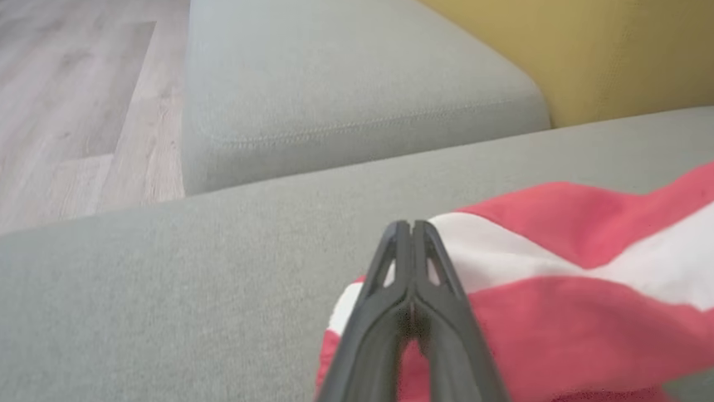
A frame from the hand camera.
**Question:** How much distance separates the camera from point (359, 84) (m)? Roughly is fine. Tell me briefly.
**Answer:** From the viewpoint of this photo, point (359, 84) is 0.59 m away.

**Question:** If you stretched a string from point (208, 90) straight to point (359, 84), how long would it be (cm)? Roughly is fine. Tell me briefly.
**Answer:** Point (208, 90) and point (359, 84) sit about 22 cm from each other.

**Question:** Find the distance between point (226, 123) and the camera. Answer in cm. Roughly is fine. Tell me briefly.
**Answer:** Relative to the camera, point (226, 123) sits at a depth of 55 cm.

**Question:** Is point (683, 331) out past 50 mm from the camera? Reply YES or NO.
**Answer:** YES

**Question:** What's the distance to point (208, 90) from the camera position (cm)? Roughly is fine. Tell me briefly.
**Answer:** In this image, the depth of point (208, 90) is roughly 62 cm.

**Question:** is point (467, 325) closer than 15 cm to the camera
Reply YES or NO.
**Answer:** YES

